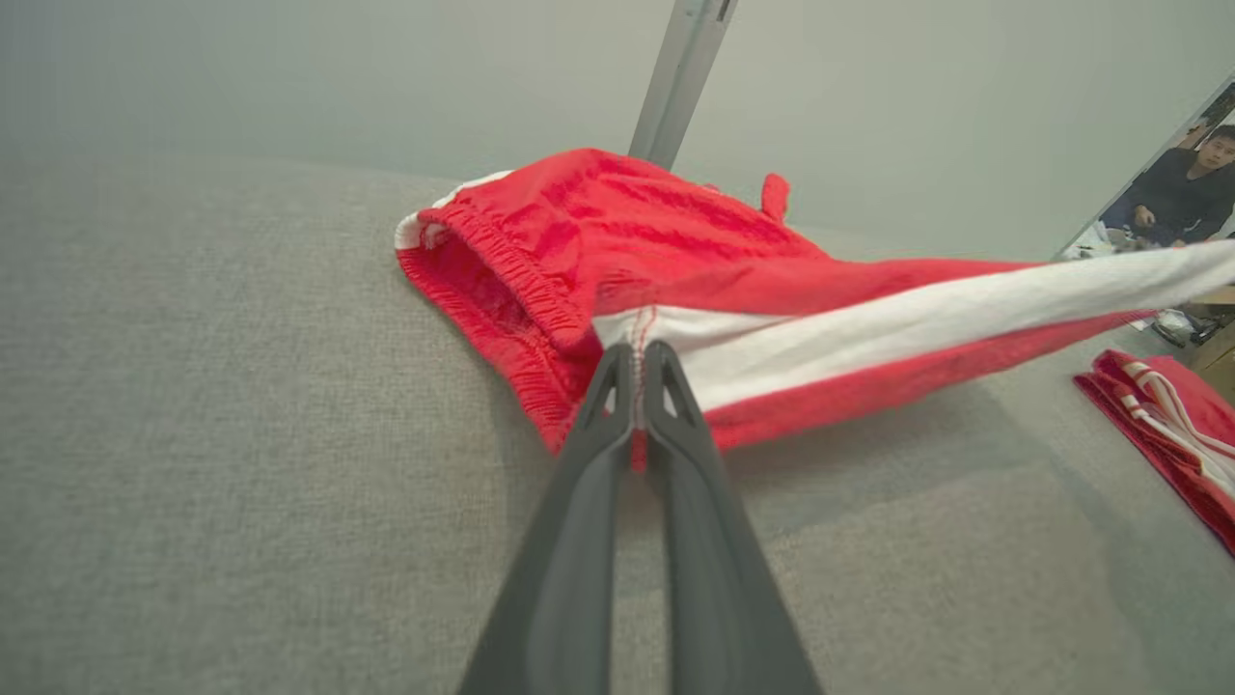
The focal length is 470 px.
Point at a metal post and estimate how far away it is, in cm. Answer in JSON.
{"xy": [681, 76], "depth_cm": 59.3}
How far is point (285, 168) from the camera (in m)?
0.272
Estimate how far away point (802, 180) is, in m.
0.749
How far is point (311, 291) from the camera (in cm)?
20.3
